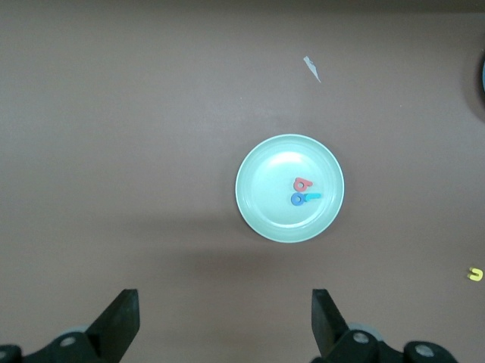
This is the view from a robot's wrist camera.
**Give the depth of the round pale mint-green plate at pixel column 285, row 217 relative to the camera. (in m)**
0.557 m or so.

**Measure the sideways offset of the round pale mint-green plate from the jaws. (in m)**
Approximately 0.086 m to the right.

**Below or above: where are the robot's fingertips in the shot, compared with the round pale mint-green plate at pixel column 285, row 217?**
In the shot, the robot's fingertips are below the round pale mint-green plate at pixel column 285, row 217.

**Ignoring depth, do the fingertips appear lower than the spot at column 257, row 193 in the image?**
Yes.

